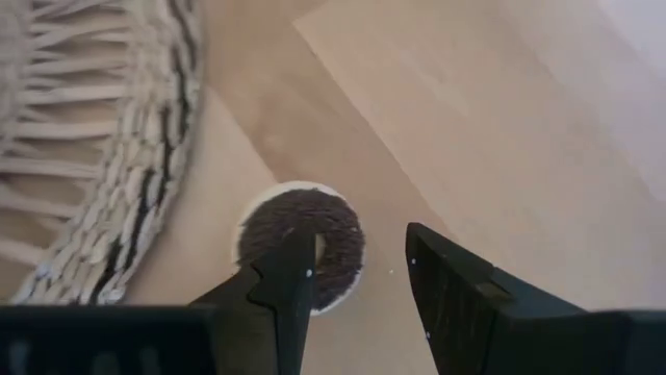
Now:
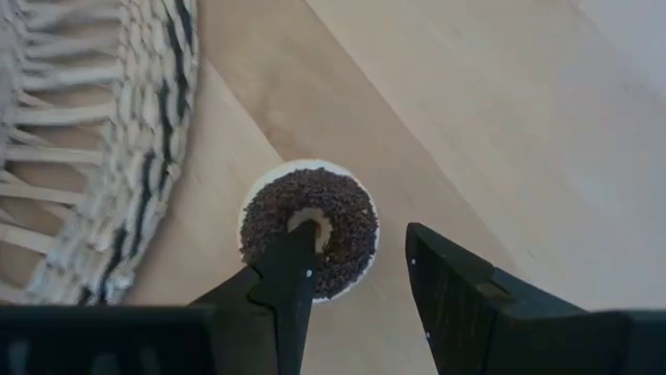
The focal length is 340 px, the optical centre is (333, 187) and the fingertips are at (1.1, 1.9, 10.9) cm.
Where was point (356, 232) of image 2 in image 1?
[346, 248]
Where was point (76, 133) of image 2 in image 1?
[75, 147]
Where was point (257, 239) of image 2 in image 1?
[254, 251]
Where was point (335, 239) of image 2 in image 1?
[327, 254]
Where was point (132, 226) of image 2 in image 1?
[127, 240]
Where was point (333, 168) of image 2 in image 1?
[325, 189]
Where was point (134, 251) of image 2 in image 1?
[128, 265]
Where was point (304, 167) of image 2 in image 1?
[298, 187]
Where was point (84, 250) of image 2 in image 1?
[77, 263]
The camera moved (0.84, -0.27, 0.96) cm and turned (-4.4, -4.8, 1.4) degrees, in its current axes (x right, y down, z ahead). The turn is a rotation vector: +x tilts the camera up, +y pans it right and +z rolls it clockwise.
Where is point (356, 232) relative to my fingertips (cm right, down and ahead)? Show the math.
Match in image 1: (346, 248)
Lens distortion: small
With the camera's turn undone = (346, 248) rotated by (4.4, 4.8, -1.4) degrees = (376, 221)
Shift in x = 376 - 356 = 20 px
Pixels from centre = 376 - 333 = 43 px
Depth = (focal length * move right - pixels from centre * move ahead) / shift = (340 * 0.84 - 43 * 0.96) / 20 = (285.6 - 41.28) / 20 = 244.32 / 20 = 12.2 cm
Right of the camera = (x - centre x) * depth / focal length = (356 - 333) * 12.2 / 340 = 0.8 cm
Down from the camera = (y - centre y) * depth / focal length = (232 - 187) * 12.2 / 340 = 1.6 cm
From the fingertips = (right, down, depth) - fingertips = (0.8, 1.6, 12.2) - (1.1, 1.9, 10.9) = (-0.3, -0.3, 1.3) cm
Would closing now pinch that exact spot? maybe
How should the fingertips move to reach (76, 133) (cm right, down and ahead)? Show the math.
Match in image 1: (75, 147)
Lens distortion: small
With the camera's turn undone = (75, 147) rotated by (4.4, 4.8, -1.4) degrees = (114, 129)
Shift in x = 114 - 76 = 38 px
Pixels from centre = 114 - 333 = -219 px
Depth = (focal length * move right - pixels from centre * move ahead) / shift = (340 * 0.84 - (-219) * 0.96) / 38 = (285.6 - (-210.24)) / 38 = 495.84 / 38 = 13.0 cm
Right of the camera ≈ -10.0 cm
Down from the camera ≈ -2.1 cm
From the fingertips = (right, down, depth) - fingertips = (-10.0, -2.1, 13.0) - (1.1, 1.9, 10.9) = (-11.1, -4.0, 2.1) cm
Would closing now pinch that exact spot? no
